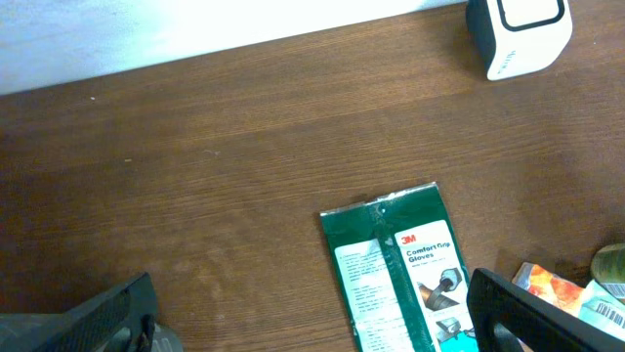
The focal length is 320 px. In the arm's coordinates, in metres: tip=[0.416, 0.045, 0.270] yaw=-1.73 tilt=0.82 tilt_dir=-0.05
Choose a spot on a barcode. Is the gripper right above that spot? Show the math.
Barcode: at (604, 309)
Where the gripper would land: (338, 292)
Error right in the image ~ 0.255 m
Error up in the image ~ -0.014 m
Image right, in the arm's axes = (cos(yaw), sin(yaw)) = (cos(-1.73), sin(-1.73)) = (-0.159, -0.987)
Image up, in the arm's axes = (-sin(yaw), cos(yaw)) = (0.987, -0.159)
Move = error right * image right + error up * image up = 0.255 * (-0.159, -0.987) + (-0.014) * (0.987, -0.159) = (-0.054, -0.249) m
New position = tip + move = (0.416, 0.045) + (-0.054, -0.249) = (0.362, -0.204) m
Distance to move = sqrt((-0.054)**2 + (-0.249)**2) = 0.255 m
Lined up (within 0.02 m)? 0.255 >= 0.02, so no
